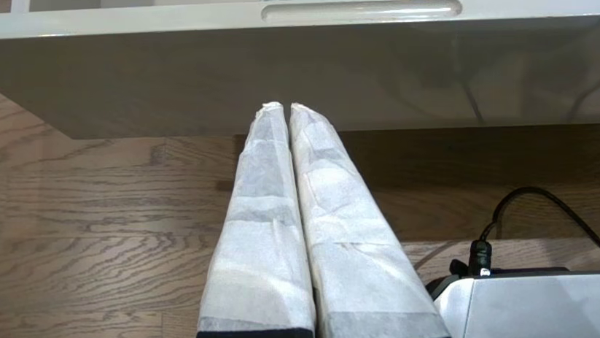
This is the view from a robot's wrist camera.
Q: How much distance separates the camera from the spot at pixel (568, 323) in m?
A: Maybe 0.620 m.
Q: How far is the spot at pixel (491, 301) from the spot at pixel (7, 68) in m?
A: Approximately 0.584 m.
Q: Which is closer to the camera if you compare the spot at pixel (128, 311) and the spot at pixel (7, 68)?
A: Closer: the spot at pixel (7, 68)
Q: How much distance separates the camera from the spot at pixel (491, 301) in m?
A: 0.619 m, roughly.
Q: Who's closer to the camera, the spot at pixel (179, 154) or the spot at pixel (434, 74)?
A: The spot at pixel (434, 74) is closer.
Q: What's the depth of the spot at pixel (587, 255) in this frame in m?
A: The spot at pixel (587, 255) sits about 0.897 m away.
